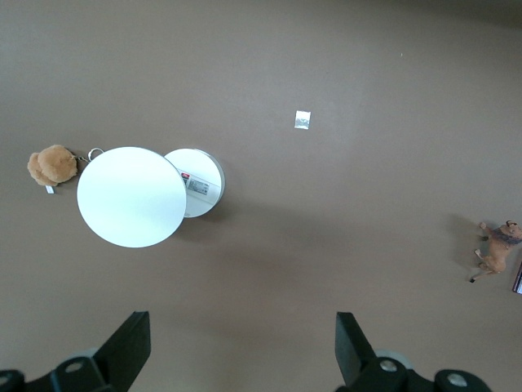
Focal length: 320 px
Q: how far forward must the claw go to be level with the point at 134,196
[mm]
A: about 193 millimeters
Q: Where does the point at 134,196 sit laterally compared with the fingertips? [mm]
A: left 135 millimeters
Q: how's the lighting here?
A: Dim and soft, with faint shadows
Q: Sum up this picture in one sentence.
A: A wrist or gripper camera view of a plain grey-brown surface with white round objects, a brown fluffy item, a small animal figurine and a small white label, with dark gripper fingers at the bottom.
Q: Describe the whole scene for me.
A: Two white round objects overlap on the left of a plain grey-brown surface, with a fluffy brown pom-pom-like item beside them. A small white label lies near the upper middle, and a brown animal figurine is at the right edge next to a partly cut-off item. Two black gripper fingers reach in from the bottom.
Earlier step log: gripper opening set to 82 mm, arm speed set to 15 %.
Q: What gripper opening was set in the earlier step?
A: The gripper opening was set to 82 mm.
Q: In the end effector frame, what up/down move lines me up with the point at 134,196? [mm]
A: up 49 millimeters
